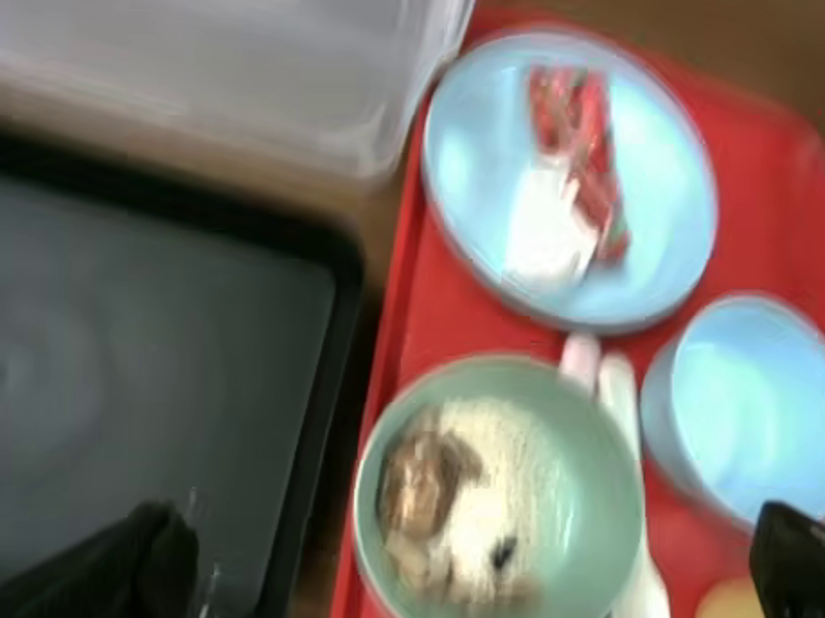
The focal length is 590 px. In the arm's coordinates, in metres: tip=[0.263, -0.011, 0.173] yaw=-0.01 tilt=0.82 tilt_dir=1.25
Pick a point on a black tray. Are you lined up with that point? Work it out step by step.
Black tray: pixel (214, 248)
Spot straight below the gripper: (353, 519)
Offset right in the picture ~ -0.070 m
Offset up in the picture ~ 0.121 m
Picture right, in the arm's axes = (cos(yaw), sin(yaw)) = (cos(-0.01), sin(-0.01)) = (1.000, -0.010)
Picture up, in the arm's axes = (-sin(yaw), cos(yaw)) = (0.010, 1.000)
Move = offset right * picture right + offset up * picture up = -0.070 * (1.000, -0.010) + 0.121 * (0.010, 1.000) = (-0.069, 0.122) m
Goal = tip + move = (0.263, -0.011) + (-0.069, 0.122) = (0.194, 0.111) m
Length of the move = sqrt((-0.069)**2 + 0.122**2) = 0.140 m
Lined up (within 0.02 m)? 0.140 >= 0.02, so no
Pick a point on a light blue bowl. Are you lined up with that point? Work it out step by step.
Light blue bowl: pixel (479, 128)
Spot straight below the gripper: (353, 519)
Offset right in the picture ~ 0.061 m
Offset up in the picture ~ 0.216 m
Picture right, in the arm's axes = (cos(yaw), sin(yaw)) = (cos(-0.01), sin(-0.01)) = (1.000, -0.010)
Picture up, in the arm's axes = (-sin(yaw), cos(yaw)) = (0.010, 1.000)
Move = offset right * picture right + offset up * picture up = 0.061 * (1.000, -0.010) + 0.216 * (0.010, 1.000) = (0.063, 0.215) m
Goal = tip + move = (0.263, -0.011) + (0.063, 0.215) = (0.326, 0.204) m
Length of the move = sqrt(0.063**2 + 0.215**2) = 0.224 m
Lined up (within 0.02 m)? 0.224 >= 0.02, so no
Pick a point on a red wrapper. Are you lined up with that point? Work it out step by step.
Red wrapper: pixel (567, 88)
Spot straight below the gripper: (353, 519)
Offset right in the picture ~ 0.115 m
Offset up in the picture ~ 0.252 m
Picture right, in the arm's axes = (cos(yaw), sin(yaw)) = (cos(-0.01), sin(-0.01)) = (1.000, -0.010)
Picture up, in the arm's axes = (-sin(yaw), cos(yaw)) = (0.010, 1.000)
Move = offset right * picture right + offset up * picture up = 0.115 * (1.000, -0.010) + 0.252 * (0.010, 1.000) = (0.118, 0.251) m
Goal = tip + move = (0.263, -0.011) + (0.118, 0.251) = (0.381, 0.240) m
Length of the move = sqrt(0.118**2 + 0.251**2) = 0.277 m
Lined up (within 0.02 m)? 0.277 >= 0.02, so no
